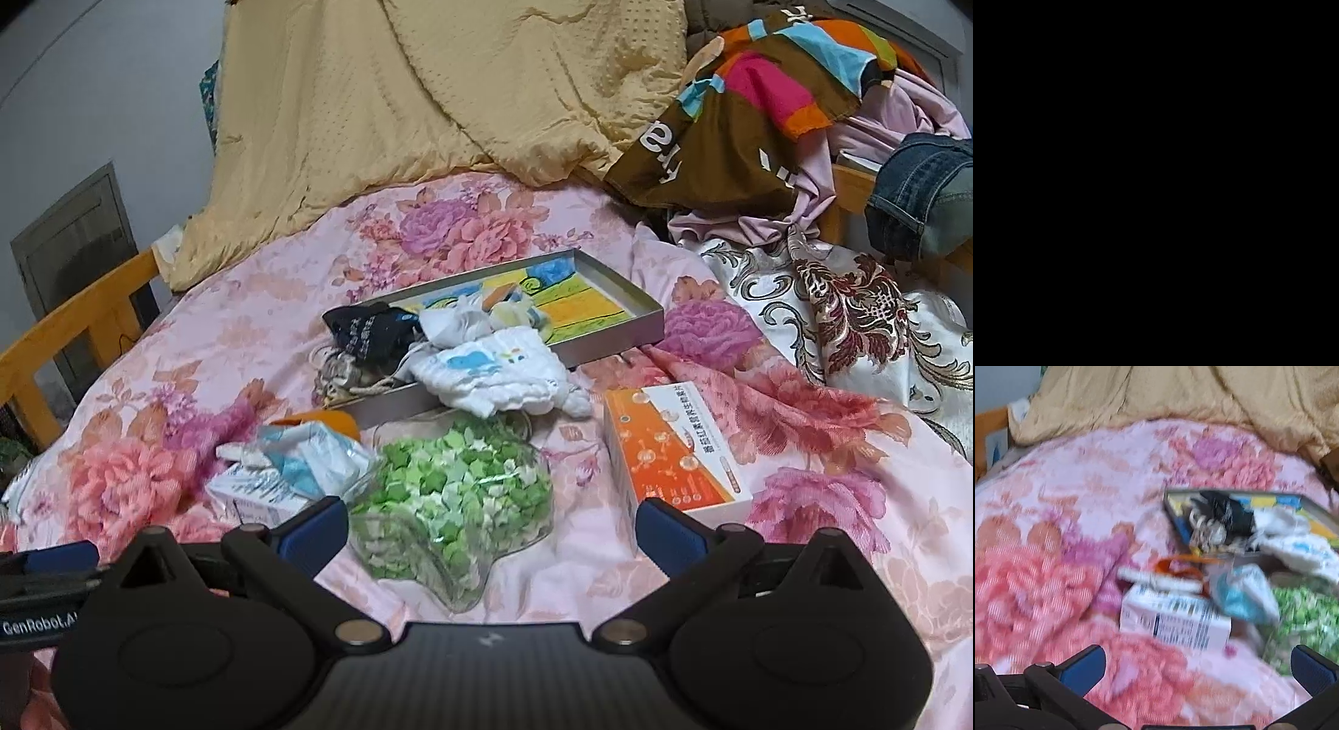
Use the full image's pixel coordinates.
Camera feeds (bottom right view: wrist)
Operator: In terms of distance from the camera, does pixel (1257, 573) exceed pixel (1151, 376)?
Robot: No
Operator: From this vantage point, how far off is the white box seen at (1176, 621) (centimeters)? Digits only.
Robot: 27.6
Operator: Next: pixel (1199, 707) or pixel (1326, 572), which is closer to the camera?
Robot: pixel (1199, 707)
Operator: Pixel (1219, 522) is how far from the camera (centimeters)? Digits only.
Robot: 39.4
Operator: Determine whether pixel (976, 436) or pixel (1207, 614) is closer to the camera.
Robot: pixel (1207, 614)
